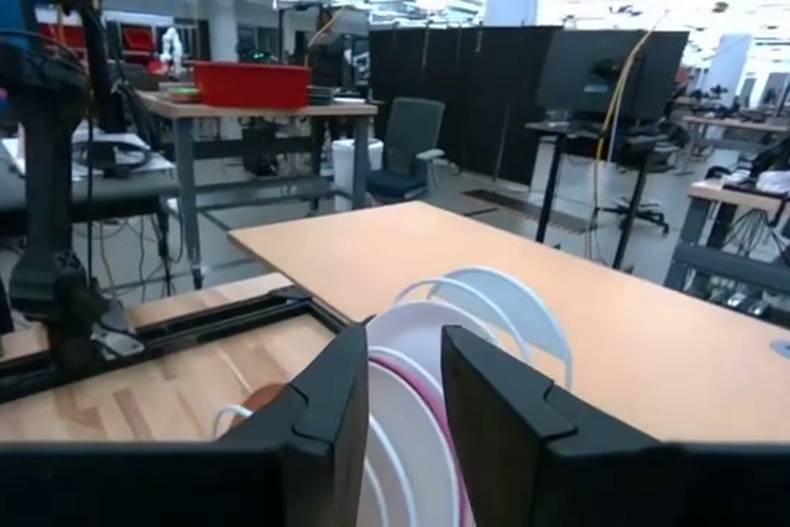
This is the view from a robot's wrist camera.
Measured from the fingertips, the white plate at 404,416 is 288 millimetres away.
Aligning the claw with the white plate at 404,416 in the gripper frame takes 22 millimetres to the right and 189 millimetres down.
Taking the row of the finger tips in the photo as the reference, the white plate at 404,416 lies below it.
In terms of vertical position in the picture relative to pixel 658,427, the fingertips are further up.
